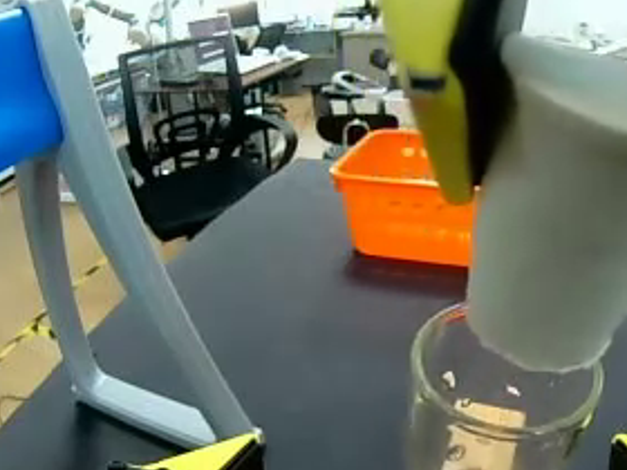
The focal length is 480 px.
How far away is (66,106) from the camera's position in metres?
0.188

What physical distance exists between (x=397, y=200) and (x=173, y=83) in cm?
156.6

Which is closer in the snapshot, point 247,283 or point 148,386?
point 148,386

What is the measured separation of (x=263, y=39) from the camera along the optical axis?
3836 millimetres

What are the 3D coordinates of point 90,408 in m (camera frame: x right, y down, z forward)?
(-0.179, 0.125, 0.321)

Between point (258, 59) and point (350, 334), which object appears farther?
point (258, 59)

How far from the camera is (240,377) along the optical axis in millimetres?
341

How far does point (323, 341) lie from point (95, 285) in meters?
1.949

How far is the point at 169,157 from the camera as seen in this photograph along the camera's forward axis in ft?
5.484

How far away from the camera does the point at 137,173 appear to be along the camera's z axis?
1.601m

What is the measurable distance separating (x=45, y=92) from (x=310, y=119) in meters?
3.907

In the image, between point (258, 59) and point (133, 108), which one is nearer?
point (133, 108)

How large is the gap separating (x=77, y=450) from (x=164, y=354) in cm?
11.2

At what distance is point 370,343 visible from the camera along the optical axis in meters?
0.355

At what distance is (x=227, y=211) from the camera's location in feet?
1.972

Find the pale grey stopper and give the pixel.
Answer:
(572,224)

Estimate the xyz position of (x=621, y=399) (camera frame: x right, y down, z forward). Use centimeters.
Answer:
(20.7, 11.4, 26.1)

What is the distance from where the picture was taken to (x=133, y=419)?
0.297m
